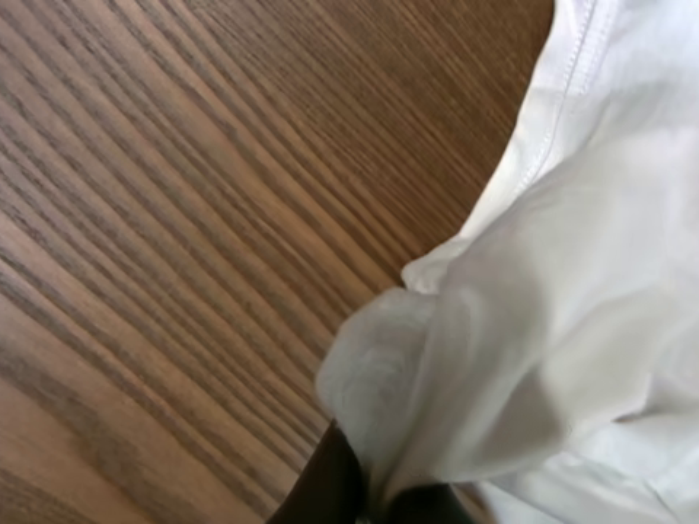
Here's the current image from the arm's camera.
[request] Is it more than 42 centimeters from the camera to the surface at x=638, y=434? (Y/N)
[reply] N.
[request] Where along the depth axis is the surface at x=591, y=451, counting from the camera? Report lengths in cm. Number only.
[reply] 17.4
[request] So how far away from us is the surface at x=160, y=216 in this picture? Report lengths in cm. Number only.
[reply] 15.2
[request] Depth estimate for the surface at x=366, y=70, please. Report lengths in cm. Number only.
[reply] 15.2
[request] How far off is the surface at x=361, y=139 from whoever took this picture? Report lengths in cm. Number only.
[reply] 15.7
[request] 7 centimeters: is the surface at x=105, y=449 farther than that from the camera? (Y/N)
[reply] Y.
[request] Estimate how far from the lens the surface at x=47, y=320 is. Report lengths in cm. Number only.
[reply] 15.3
